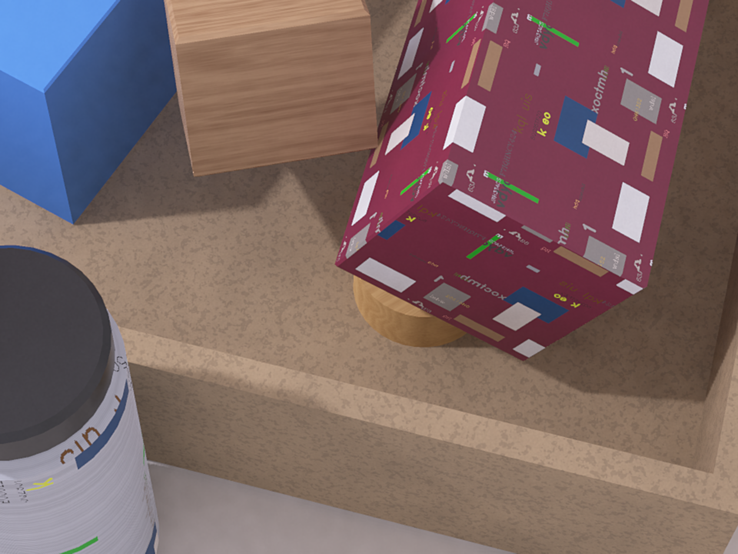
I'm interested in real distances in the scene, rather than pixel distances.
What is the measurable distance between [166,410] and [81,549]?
0.207ft

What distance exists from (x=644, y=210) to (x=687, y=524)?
3.83 inches

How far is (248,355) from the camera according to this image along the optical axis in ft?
2.192

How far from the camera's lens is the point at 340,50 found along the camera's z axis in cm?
61.3

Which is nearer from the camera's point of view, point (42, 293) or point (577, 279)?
point (42, 293)

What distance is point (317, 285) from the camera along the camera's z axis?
0.682m

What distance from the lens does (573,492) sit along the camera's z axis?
0.584m

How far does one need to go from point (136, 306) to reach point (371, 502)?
0.113m

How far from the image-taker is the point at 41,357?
1.652ft

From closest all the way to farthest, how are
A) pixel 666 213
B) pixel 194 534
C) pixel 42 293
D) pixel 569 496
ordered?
pixel 42 293 → pixel 569 496 → pixel 194 534 → pixel 666 213

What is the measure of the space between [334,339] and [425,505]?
0.254 ft

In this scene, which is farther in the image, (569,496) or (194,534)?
(194,534)

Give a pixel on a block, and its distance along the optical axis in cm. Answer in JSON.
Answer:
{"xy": [272, 80], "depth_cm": 61.6}

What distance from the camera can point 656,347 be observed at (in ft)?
2.210

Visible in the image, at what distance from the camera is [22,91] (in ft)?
2.049

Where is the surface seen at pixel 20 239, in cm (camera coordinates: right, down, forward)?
(-12.5, -1.3, 68.8)

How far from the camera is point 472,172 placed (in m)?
0.571

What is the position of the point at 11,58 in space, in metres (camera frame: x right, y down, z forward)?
(-0.116, -0.071, 0.622)
